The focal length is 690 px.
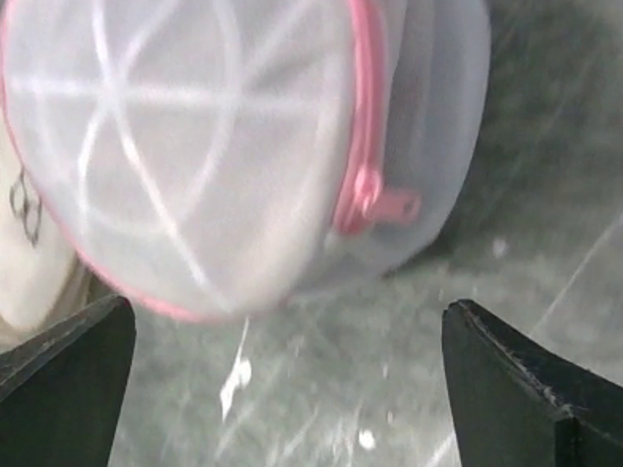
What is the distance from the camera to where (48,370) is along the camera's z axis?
103 millimetres

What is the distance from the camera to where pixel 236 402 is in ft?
1.086

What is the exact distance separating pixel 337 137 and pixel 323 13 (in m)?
0.032

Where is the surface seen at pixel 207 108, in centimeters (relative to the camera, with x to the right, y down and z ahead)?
(-2.9, -3.5, 19.2)

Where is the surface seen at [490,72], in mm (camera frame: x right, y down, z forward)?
(65, -59, 250)

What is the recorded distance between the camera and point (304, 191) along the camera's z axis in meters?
0.182

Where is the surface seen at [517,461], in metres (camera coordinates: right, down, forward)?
(0.028, 0.031, 0.095)

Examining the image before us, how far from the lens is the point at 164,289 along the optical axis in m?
0.215

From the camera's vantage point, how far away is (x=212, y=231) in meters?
0.198

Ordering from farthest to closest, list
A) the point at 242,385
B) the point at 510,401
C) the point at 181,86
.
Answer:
the point at 242,385 > the point at 181,86 > the point at 510,401

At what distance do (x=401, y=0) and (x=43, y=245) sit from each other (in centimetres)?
31.5

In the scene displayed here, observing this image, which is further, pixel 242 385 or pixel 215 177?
pixel 242 385

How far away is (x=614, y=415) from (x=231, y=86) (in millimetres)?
136

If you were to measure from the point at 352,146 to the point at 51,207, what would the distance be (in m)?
0.119

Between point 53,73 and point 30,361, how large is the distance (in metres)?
0.149

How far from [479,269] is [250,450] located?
145 mm

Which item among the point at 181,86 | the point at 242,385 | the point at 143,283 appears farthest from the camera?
the point at 242,385

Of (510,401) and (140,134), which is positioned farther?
(140,134)

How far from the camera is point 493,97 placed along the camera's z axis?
249 mm

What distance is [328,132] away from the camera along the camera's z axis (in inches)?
6.94

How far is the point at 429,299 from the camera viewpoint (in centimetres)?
26.0

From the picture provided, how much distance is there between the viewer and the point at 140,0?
0.667ft

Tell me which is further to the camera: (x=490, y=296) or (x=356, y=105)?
(x=490, y=296)
